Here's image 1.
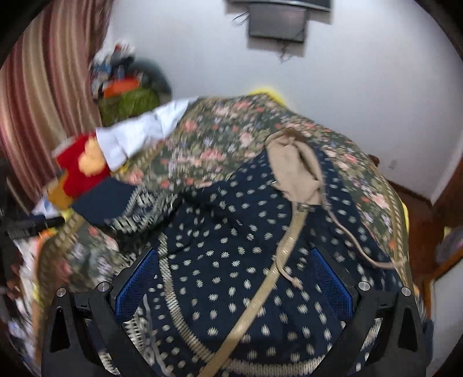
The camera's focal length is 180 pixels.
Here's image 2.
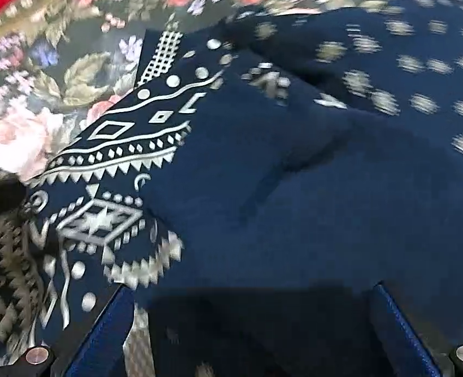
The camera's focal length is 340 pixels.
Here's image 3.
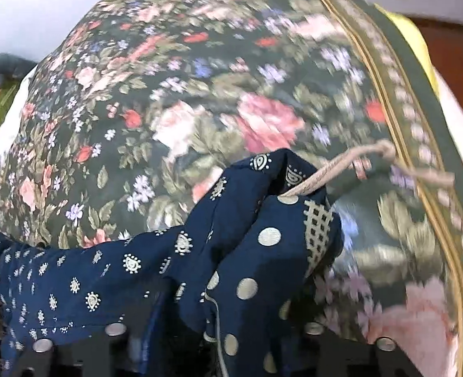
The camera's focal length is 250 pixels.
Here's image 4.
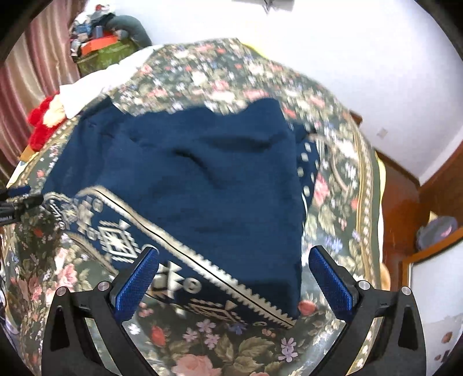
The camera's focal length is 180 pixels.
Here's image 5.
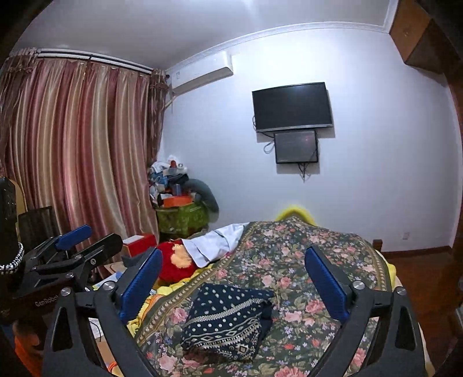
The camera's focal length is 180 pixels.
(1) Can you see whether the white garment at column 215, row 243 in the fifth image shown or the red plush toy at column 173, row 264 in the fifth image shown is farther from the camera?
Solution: the white garment
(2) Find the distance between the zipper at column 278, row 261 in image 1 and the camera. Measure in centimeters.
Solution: 23.7cm
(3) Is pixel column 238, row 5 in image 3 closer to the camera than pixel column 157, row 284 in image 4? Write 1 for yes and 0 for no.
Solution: 0
